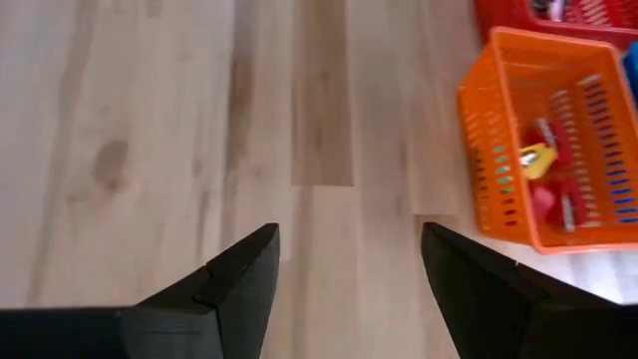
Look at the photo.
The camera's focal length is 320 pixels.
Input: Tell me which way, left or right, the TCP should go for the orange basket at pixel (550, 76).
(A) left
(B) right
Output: B
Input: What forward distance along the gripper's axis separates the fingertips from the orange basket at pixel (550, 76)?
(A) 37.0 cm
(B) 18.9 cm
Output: B
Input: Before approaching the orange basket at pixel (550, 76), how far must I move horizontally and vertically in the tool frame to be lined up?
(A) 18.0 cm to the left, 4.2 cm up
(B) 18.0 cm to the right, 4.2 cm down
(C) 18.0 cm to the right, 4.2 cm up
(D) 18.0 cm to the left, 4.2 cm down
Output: C
